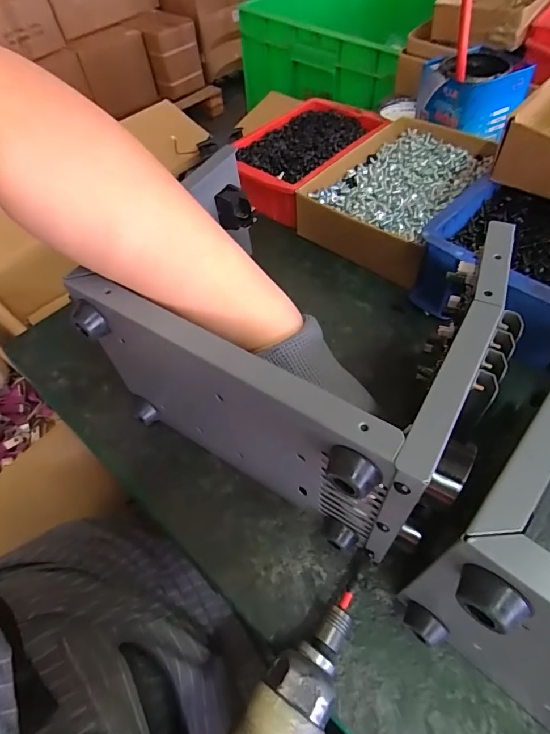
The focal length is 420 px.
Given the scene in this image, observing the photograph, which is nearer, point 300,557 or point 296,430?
point 296,430

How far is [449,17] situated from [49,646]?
87.0cm

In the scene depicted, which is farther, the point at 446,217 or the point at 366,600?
the point at 446,217

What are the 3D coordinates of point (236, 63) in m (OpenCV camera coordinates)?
(-0.221, -1.722, 2.384)

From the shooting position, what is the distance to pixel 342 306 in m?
0.43

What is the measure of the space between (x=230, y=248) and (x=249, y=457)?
0.14 metres

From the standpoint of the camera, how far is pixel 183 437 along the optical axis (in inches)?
13.75

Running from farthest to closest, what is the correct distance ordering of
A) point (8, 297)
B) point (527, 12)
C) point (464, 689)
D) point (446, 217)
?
point (8, 297), point (527, 12), point (446, 217), point (464, 689)

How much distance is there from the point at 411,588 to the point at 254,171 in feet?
1.43

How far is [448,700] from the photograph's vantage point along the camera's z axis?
0.24 meters

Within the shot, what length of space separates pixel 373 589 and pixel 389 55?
0.91 m

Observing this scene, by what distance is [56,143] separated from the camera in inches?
7.76

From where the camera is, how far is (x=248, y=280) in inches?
9.18

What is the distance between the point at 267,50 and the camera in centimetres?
93.1

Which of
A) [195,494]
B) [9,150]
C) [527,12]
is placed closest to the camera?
[9,150]

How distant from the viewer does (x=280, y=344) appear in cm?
22.8

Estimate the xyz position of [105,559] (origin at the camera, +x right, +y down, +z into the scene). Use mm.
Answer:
(-162, 183, 400)

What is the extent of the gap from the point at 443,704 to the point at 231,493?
182 millimetres

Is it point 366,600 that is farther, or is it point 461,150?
point 461,150

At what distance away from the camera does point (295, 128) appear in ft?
1.82

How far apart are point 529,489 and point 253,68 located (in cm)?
112.6

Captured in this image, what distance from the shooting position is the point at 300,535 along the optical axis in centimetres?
30.0

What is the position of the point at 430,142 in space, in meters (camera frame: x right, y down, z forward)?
(0.193, -0.278, 0.521)
